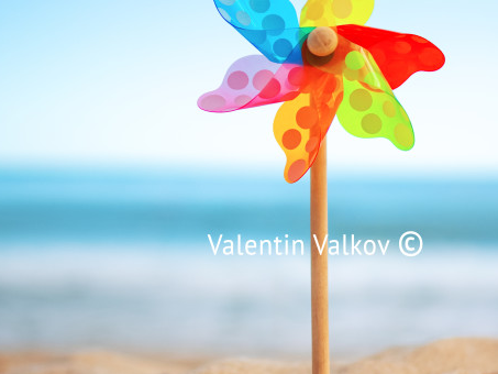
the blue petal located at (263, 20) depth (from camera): 19.0 inches
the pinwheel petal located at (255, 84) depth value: 19.3 inches
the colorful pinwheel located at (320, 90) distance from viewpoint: 19.4 inches
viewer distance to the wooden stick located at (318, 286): 19.5 inches
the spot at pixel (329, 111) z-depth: 19.3 inches
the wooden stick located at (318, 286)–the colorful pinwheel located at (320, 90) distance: 3.9 inches
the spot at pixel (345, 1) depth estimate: 19.5 inches
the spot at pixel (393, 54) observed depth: 19.2 inches
